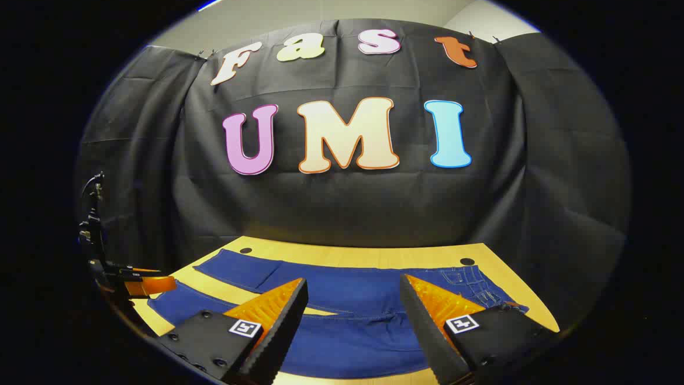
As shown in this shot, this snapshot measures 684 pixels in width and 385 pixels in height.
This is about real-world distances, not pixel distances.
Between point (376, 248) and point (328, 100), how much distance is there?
671mm

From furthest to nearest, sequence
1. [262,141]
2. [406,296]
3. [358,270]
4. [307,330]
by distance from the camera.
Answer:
1. [262,141]
2. [358,270]
3. [307,330]
4. [406,296]

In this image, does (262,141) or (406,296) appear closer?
(406,296)

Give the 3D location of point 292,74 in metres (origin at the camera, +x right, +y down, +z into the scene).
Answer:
(-0.217, -0.556, 0.610)

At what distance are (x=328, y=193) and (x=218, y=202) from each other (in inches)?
21.33

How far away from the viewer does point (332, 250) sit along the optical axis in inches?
26.05

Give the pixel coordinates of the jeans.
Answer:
[353,345]

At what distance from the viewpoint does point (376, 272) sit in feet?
1.609

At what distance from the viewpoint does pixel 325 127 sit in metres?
0.628

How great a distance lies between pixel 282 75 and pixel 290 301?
2.792 ft

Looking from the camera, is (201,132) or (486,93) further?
(201,132)

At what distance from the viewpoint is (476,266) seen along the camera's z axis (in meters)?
0.422

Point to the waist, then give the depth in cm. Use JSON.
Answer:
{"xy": [481, 284], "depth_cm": 33.9}

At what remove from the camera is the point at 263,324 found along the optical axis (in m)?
0.068

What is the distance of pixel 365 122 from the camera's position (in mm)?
610

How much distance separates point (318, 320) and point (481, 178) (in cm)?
76.7

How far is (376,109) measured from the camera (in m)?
0.597

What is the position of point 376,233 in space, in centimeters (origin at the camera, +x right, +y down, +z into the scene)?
(13.3, 17.7, 69.4)

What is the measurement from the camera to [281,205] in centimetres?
71.3

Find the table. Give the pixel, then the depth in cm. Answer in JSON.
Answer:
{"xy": [359, 254], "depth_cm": 62.3}
